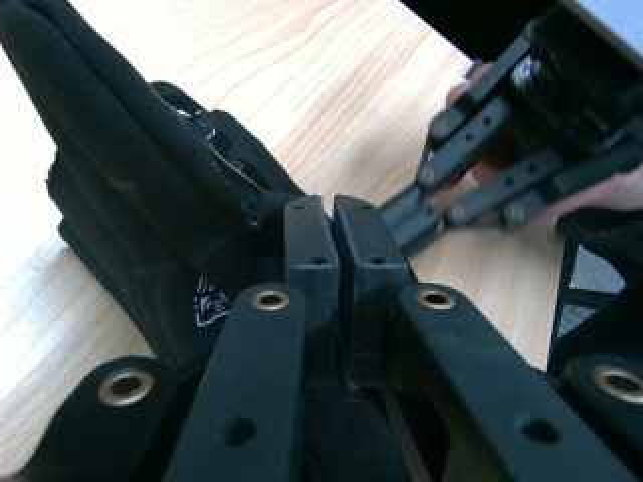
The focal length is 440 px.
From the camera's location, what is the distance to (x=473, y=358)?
2.43 inches

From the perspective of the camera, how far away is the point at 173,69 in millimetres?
233

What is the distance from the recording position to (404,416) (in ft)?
0.25

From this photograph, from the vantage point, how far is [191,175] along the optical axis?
0.348ft

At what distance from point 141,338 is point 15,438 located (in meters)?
0.05

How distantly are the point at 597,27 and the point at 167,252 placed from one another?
0.15 m

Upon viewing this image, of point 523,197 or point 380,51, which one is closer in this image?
point 523,197

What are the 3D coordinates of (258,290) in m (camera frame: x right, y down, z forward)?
(-0.012, 0.009, 0.079)

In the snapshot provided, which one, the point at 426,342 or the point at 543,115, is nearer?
the point at 426,342

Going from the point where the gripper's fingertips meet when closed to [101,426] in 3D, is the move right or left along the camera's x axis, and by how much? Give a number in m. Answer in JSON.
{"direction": "left", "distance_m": 0.030}

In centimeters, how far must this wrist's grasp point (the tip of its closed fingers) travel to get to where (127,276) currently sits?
6.7

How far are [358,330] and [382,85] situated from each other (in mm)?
274

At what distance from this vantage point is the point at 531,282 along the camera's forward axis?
0.941 ft

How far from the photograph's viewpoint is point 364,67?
1.066 ft

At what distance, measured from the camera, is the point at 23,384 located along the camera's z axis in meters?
0.13

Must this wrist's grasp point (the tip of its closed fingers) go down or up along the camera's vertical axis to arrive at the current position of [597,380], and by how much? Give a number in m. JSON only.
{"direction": "down", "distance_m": 0.017}

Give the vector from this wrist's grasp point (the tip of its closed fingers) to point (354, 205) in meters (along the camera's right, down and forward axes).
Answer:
(0.005, -0.011, 0.004)

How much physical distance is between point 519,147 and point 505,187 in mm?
33

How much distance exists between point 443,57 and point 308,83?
0.17m

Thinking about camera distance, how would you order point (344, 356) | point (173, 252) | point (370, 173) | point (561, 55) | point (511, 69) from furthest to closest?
point (370, 173)
point (511, 69)
point (561, 55)
point (173, 252)
point (344, 356)

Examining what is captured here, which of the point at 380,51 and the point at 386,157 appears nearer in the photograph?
the point at 386,157

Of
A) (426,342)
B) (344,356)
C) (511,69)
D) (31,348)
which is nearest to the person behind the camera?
(426,342)

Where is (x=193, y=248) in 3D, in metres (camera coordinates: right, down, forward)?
(-0.032, 0.002, 0.109)

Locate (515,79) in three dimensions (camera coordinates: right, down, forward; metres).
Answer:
(0.080, -0.067, 0.184)

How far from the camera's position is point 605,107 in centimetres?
16.2

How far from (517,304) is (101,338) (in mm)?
229

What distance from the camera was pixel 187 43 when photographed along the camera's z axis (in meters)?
0.25
